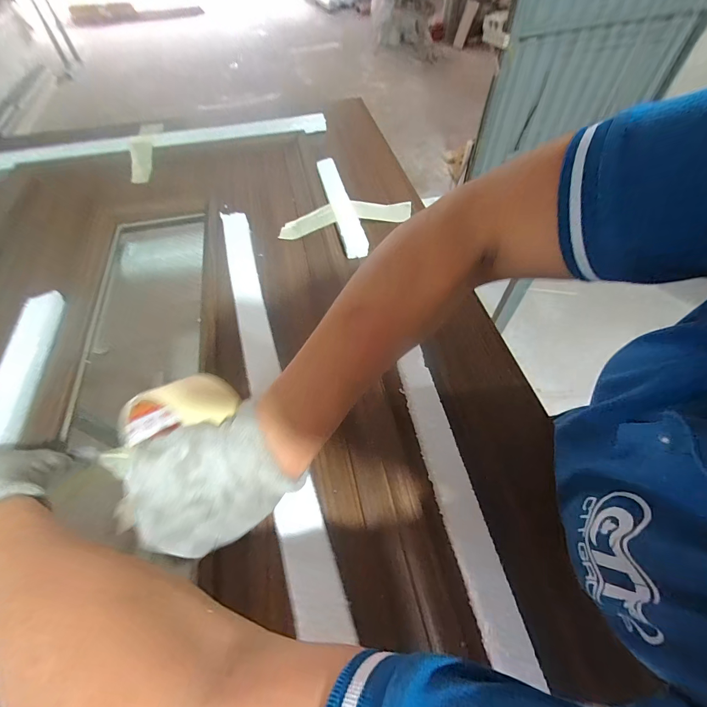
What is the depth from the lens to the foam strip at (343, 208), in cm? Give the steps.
Edges: (325, 158), (360, 258)
Real span across the view: about 16.3 cm
Span in the image = sqrt((360 - 325)^2 + (258 - 158)^2) = 106 px
Focal length: about 330 px
Distance = focal length * real span / span in the image = 330 * 16.3 / 106 = 50.7 cm
